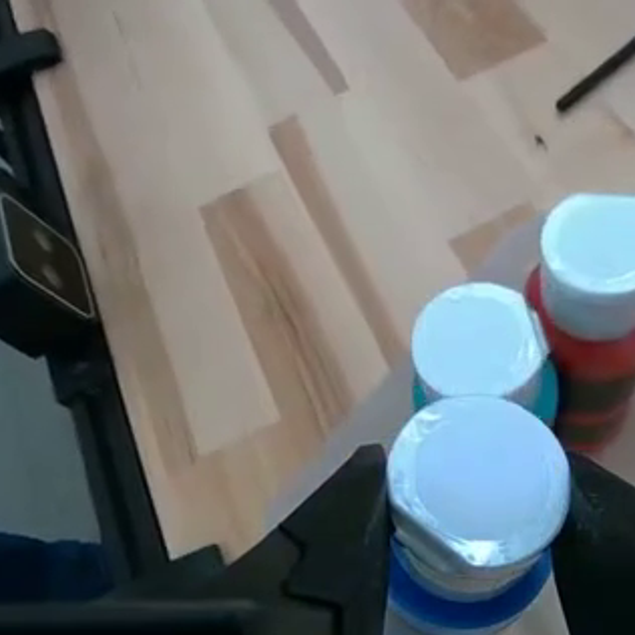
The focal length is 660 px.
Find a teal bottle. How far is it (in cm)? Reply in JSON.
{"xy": [481, 350], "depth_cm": 12.9}
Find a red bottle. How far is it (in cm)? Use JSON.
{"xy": [601, 302], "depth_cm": 13.4}
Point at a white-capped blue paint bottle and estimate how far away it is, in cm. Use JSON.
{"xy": [475, 527], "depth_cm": 8.7}
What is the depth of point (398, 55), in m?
0.31
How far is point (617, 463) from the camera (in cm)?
21.7
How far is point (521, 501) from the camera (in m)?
0.09
